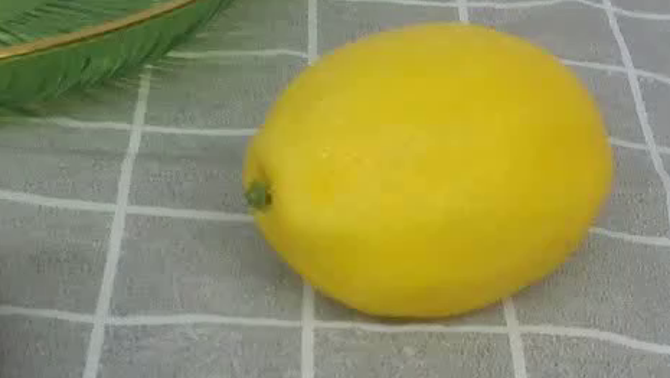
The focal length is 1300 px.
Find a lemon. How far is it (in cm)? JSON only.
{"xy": [428, 168], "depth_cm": 27.3}
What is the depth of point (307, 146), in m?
0.28
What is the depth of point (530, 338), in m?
0.32
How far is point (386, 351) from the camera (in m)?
0.31
